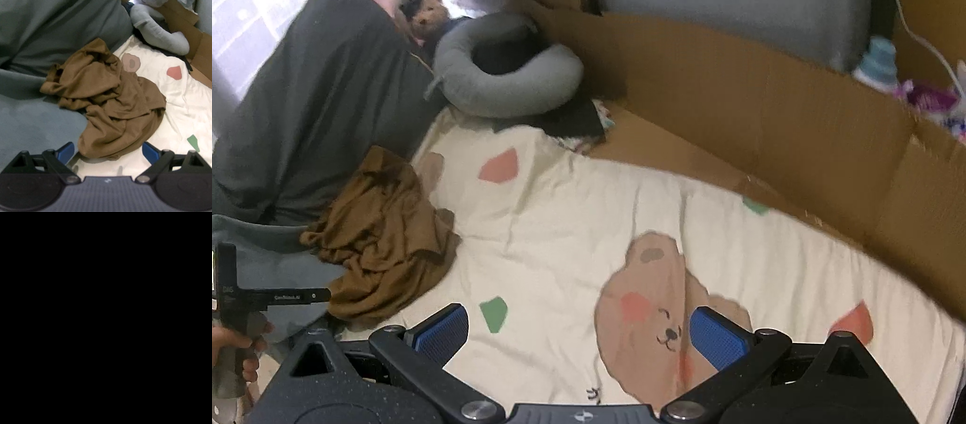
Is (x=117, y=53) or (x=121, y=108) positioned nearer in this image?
(x=121, y=108)

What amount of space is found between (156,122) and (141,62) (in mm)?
217

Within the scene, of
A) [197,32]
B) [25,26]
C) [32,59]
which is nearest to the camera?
[25,26]

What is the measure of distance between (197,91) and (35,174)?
1.682 ft

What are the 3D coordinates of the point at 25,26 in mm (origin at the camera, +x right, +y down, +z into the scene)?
(-197, -199, 195)

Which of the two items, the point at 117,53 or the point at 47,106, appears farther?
the point at 117,53

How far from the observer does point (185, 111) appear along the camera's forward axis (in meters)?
0.319

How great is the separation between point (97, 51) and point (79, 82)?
12.8 centimetres

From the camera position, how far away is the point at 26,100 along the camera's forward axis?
0.708ft

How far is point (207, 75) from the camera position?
1.481 feet

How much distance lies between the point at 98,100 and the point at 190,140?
0.277m

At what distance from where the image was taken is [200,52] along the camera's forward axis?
421 mm

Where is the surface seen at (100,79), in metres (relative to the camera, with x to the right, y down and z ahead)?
(-0.012, -0.064, 0.294)

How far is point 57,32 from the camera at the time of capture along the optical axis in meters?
0.262

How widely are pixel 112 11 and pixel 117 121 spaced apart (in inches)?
14.31

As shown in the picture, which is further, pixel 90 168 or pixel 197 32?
pixel 197 32

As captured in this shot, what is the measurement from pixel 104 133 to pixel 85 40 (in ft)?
0.925

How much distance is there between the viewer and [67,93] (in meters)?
0.250

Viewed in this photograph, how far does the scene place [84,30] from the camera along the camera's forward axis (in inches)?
12.16

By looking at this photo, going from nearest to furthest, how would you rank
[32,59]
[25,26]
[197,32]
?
1. [25,26]
2. [32,59]
3. [197,32]

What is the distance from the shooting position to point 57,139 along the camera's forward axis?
0.203 meters

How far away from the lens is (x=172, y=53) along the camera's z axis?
1.318 feet

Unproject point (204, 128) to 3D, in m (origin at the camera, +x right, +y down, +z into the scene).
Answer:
(0.312, 0.065, 0.285)
